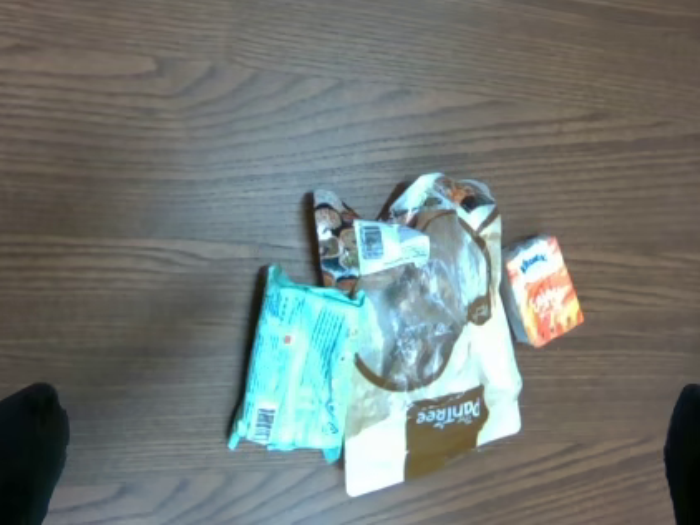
width across the small orange box ... 6 cm
depth of the small orange box ... 41 cm
the small orange box tip-to-tip length ... 8 cm
